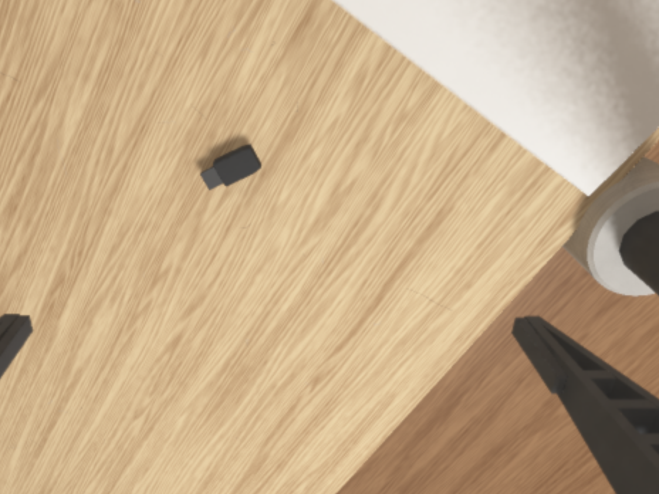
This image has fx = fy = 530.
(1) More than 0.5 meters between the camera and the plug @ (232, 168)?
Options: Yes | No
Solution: No
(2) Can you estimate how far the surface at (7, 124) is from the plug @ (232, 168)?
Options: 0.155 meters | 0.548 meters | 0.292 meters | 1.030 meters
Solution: 0.155 meters
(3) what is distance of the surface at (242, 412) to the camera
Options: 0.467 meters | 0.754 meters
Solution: 0.467 meters
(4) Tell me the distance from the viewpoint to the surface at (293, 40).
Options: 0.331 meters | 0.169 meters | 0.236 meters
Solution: 0.331 meters
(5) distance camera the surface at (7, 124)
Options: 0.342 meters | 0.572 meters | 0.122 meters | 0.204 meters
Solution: 0.342 meters
